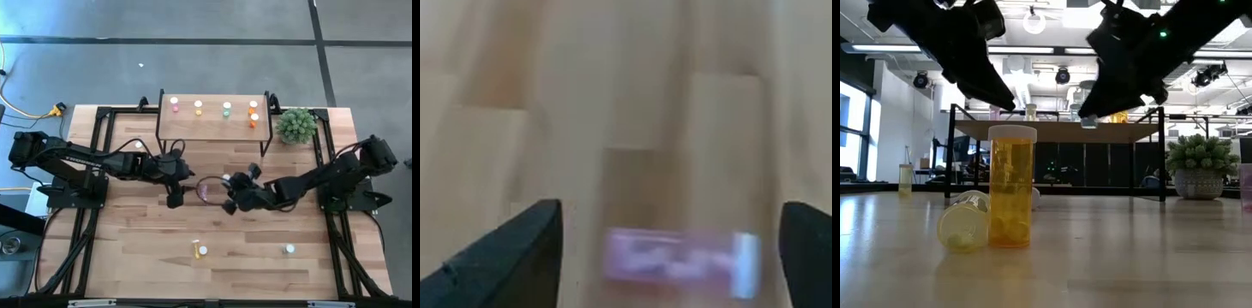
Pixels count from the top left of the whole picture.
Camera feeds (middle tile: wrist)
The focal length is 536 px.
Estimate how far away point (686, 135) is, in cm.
27.5
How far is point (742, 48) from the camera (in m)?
0.301
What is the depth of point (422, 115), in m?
0.286
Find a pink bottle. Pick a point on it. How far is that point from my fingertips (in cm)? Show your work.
Where the fingertips would meet: pixel (682, 228), depth: about 11.0 cm
Pink bottle: pixel (678, 259), depth: about 24.2 cm
Ahead = object depth - fingertip depth = 24.2 - 11.0 = 13.2 cm
Right of the fingertips: about 1.0 cm
Down from the fingertips: about 3.7 cm
Total distance = sqrt(ahead^2 + right^2 + down^2) = sqrt(13.2^2 + 1.0^2 + 3.7^2) = 13.7 cm
